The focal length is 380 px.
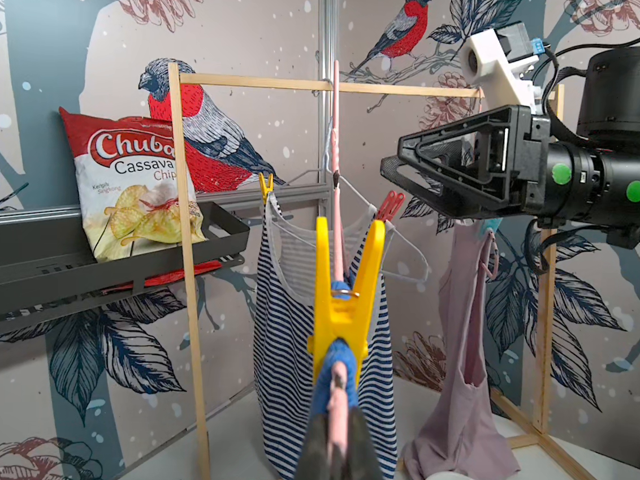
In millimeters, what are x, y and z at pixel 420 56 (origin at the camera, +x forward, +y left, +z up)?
(844, -230, 395)

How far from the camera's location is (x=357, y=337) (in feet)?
0.34

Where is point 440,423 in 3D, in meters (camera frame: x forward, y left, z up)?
(0.648, -0.200, -0.281)

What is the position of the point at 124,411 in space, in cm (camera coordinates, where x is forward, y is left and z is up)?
(71.6, 35.1, -28.6)

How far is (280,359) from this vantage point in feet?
2.17

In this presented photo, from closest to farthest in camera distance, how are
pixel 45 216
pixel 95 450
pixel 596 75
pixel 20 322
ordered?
pixel 596 75, pixel 20 322, pixel 45 216, pixel 95 450

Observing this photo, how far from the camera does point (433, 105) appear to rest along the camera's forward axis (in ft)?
2.77

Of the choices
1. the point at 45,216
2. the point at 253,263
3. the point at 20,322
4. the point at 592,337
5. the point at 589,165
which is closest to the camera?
the point at 589,165

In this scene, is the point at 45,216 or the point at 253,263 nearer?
the point at 45,216

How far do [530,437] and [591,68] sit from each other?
2.170 feet

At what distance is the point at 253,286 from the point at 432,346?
0.46 metres

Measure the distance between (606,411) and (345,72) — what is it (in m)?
0.90

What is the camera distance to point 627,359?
2.350ft

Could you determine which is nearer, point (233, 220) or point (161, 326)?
point (233, 220)

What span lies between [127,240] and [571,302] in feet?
2.64

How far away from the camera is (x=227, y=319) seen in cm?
89.9

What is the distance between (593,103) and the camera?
0.947 feet

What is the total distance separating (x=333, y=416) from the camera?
0.09 m

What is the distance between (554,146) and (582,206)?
0.149 feet

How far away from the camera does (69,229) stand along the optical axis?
539mm

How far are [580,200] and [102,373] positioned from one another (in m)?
0.74

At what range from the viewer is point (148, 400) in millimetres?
751
